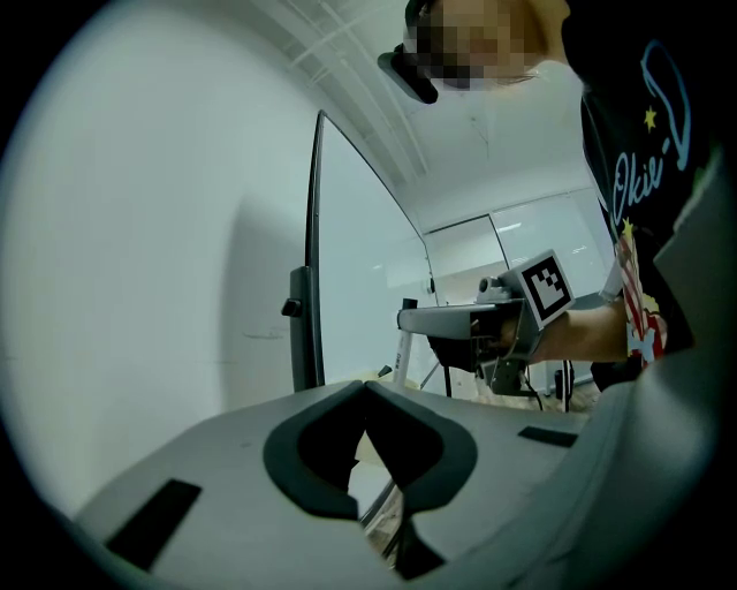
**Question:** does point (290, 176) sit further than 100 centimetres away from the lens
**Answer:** Nope

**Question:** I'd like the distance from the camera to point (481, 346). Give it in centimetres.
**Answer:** Roughly 16.0 centimetres from the viewpoint.

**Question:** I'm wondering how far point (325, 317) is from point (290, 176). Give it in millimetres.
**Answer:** I get 670 millimetres.

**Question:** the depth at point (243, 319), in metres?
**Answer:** Somewhere near 0.390 metres.

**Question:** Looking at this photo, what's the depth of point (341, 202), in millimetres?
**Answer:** 363 millimetres, roughly.

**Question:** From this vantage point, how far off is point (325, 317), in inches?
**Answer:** Somewhere near 10.2 inches.

